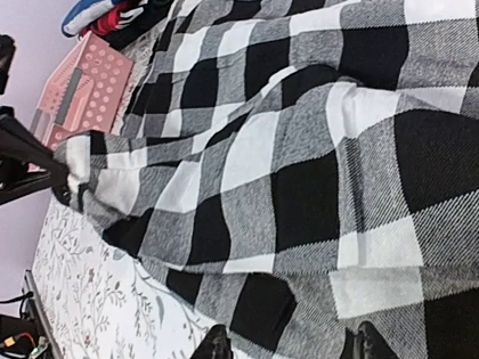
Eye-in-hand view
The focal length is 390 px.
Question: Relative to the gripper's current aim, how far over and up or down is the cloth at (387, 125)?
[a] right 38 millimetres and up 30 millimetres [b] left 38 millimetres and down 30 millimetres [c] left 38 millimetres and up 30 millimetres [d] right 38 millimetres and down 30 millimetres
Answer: a

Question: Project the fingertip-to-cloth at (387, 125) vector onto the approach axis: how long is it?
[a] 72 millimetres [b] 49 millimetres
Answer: a

